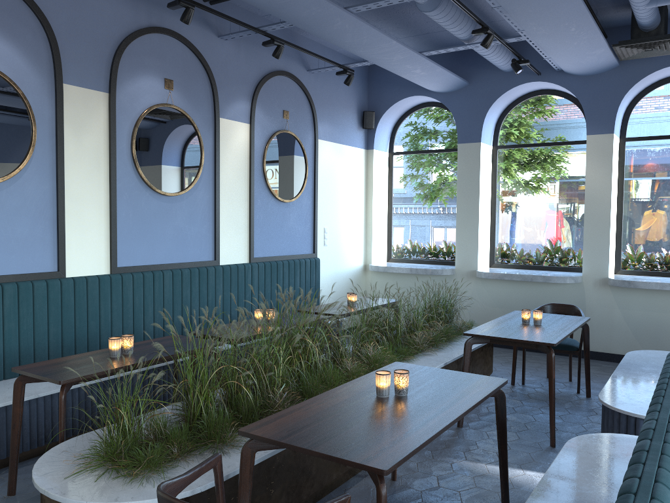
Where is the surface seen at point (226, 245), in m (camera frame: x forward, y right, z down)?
(6.16, -1.15, -0.07)

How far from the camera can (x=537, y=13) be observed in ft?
16.0

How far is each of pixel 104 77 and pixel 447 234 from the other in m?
5.21

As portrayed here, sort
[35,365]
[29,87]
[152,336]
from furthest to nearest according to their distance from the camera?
[152,336], [29,87], [35,365]

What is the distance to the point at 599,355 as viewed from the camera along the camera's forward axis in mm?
6920

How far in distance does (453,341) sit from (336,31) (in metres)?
3.11

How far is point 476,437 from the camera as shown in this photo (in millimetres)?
4403

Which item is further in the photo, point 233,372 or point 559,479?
point 233,372

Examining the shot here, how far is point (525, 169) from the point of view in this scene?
25.7ft

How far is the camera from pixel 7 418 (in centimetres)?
374

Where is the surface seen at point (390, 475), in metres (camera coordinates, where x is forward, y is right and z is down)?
(3.73, 0.36, 1.43)

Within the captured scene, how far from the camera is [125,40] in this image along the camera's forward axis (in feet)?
16.4

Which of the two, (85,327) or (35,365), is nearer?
(35,365)

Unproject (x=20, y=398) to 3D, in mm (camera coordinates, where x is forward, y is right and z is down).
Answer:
(3371, -1827, 853)

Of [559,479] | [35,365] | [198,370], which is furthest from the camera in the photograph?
[35,365]

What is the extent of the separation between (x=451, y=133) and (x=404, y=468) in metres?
5.65

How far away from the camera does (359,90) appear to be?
27.3ft

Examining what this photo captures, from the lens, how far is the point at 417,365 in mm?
3515

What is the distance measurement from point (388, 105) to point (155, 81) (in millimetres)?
3921

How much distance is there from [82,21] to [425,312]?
3922 millimetres

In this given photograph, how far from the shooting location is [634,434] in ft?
12.0

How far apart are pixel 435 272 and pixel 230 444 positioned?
5219 millimetres

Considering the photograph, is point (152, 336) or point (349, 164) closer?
point (152, 336)
